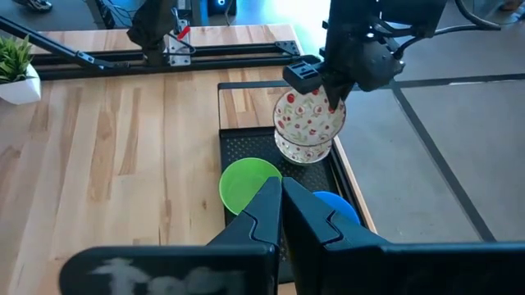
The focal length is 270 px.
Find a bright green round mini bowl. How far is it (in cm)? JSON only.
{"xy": [244, 175], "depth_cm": 53.7}
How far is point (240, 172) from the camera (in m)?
0.530
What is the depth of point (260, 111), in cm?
64.8
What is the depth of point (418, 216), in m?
1.439
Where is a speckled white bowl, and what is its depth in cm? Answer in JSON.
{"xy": [301, 155], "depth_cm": 52.8}
